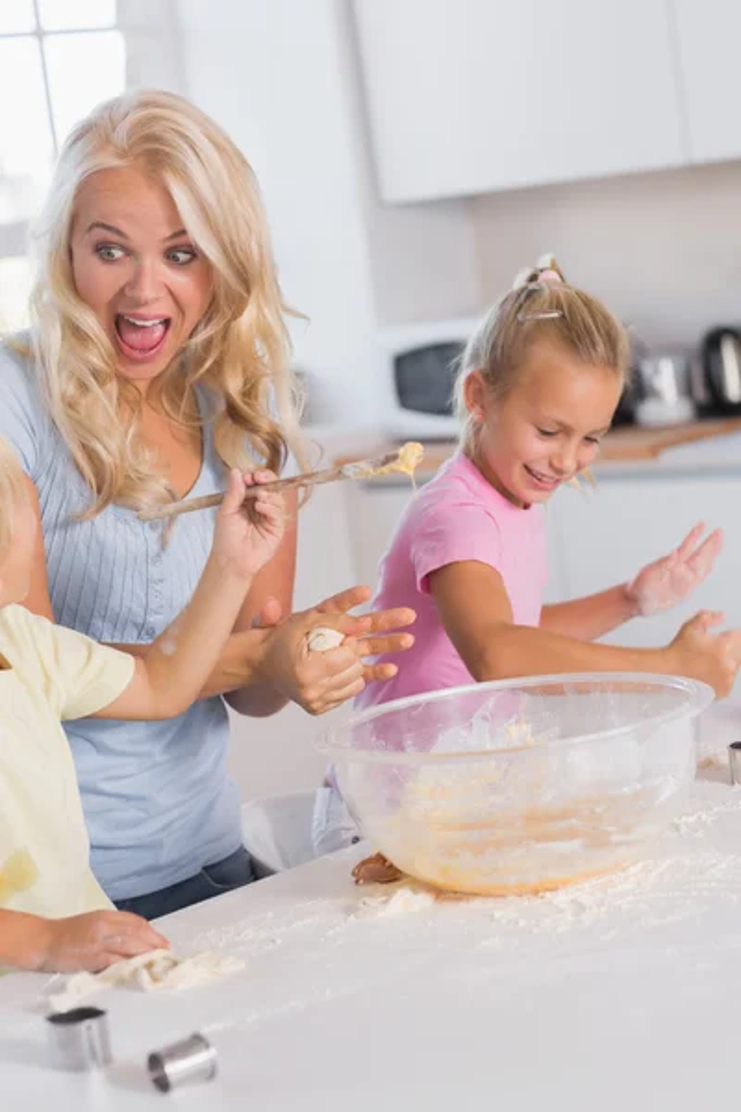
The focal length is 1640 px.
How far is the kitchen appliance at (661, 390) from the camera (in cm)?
370.1
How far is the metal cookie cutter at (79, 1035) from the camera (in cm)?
107.1
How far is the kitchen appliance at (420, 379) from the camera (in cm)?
393.4
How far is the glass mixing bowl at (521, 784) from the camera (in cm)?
128.7
